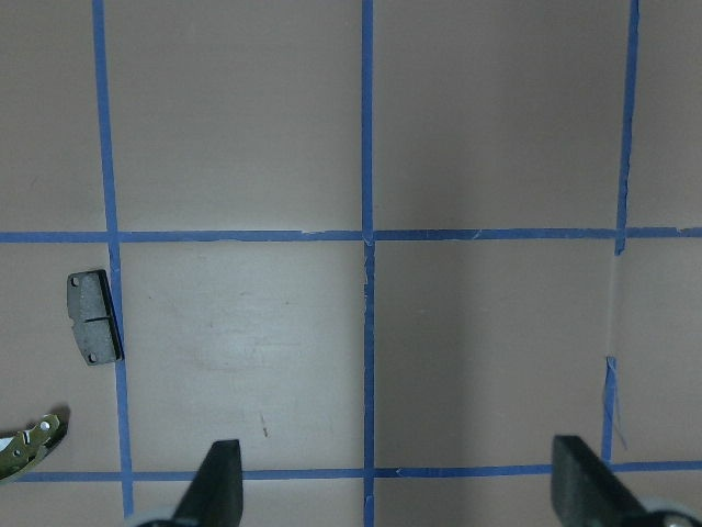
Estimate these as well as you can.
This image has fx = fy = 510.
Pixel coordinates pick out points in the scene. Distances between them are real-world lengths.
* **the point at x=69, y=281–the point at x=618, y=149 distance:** 52.8 cm
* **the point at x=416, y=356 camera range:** 49.6 cm
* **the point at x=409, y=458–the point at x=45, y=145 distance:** 45.6 cm
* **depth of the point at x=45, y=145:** 46.1 cm
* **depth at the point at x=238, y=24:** 45.3 cm
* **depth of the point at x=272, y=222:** 47.6 cm
